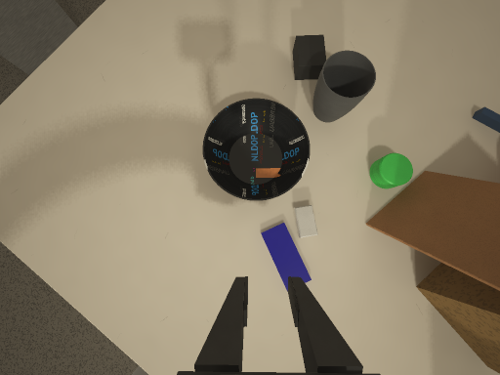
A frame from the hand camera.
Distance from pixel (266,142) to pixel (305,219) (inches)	4
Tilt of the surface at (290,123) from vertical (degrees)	27
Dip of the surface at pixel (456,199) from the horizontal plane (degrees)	59
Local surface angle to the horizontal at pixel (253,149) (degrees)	0
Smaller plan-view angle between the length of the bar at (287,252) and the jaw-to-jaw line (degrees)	65
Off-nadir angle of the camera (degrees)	10
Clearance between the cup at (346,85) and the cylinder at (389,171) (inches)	3
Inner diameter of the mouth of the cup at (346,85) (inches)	2
